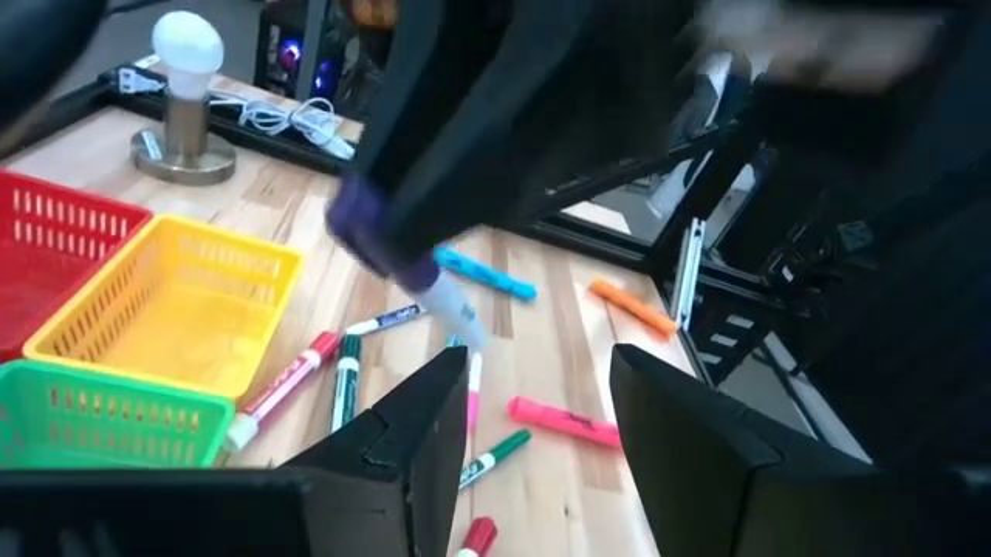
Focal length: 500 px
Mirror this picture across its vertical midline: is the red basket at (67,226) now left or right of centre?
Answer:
right
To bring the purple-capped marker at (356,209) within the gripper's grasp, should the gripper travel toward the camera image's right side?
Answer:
no
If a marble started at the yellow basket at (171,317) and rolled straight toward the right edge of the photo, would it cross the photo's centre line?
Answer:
yes
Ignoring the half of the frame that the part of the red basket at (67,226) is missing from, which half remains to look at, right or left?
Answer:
left
